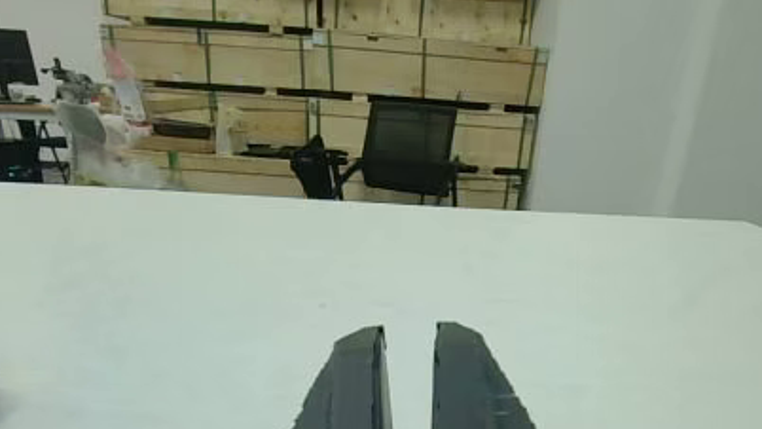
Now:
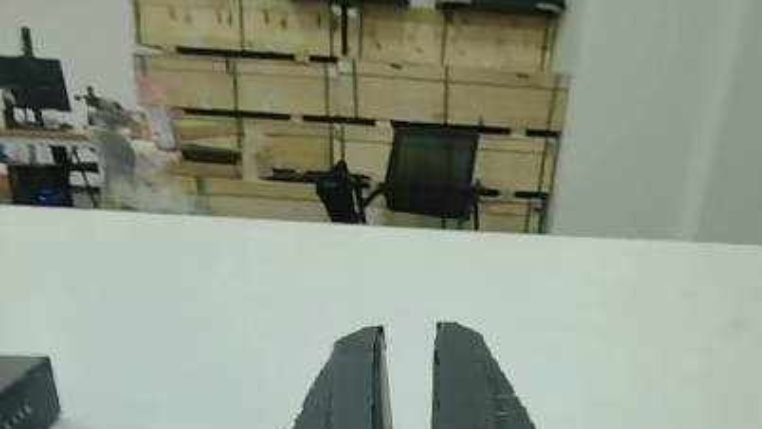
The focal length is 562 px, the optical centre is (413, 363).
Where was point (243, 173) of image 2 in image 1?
[217, 148]
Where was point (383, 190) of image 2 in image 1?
[361, 166]
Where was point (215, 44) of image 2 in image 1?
[185, 15]
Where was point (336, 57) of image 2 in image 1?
[311, 29]
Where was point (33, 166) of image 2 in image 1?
[0, 141]
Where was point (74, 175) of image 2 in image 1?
[43, 151]
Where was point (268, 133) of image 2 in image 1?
[242, 107]
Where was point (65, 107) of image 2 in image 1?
[32, 80]
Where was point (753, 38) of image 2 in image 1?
[731, 14]
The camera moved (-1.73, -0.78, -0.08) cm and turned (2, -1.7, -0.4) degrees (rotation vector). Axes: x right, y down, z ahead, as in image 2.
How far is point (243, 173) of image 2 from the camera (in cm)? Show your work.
Match in image 1: (217, 148)
Lens distortion: small
Without the rotation = (217, 148) rotated by (-2, 1.7, 0.4) degrees = (239, 171)
Parallax in x = 239 - 243 = -4 px, too small to triangulate
Estimated depth: about 299.4 cm
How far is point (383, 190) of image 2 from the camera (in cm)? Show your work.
Match in image 1: (361, 166)
Lens distortion: small
Without the rotation = (361, 166) rotated by (-2, 1.7, 0.4) degrees = (380, 188)
Parallax in x = 380 - 383 = -3 px, too small to triangulate
Estimated depth: about 271.1 cm
